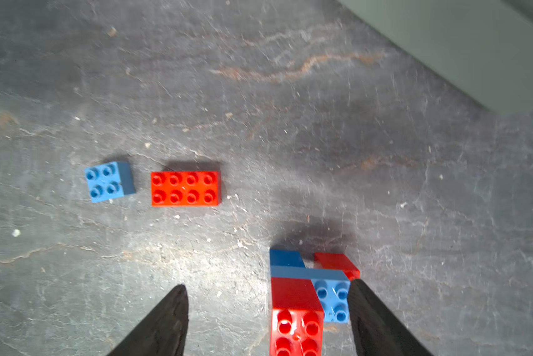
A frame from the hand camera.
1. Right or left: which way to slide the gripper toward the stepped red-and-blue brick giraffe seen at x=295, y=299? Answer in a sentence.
To center on the stepped red-and-blue brick giraffe seen at x=295, y=299, the arm must translate right.
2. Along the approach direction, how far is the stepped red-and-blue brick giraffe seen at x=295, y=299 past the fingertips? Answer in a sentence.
The remaining forward travel before the fingers are even with the stepped red-and-blue brick giraffe seen at x=295, y=299 is 1.1in.
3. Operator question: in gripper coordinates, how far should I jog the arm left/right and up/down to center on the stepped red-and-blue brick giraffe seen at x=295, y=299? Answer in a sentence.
The alignment correction needed for the stepped red-and-blue brick giraffe seen at x=295, y=299 in the gripper frame is 0.7in right and 1.5in down.
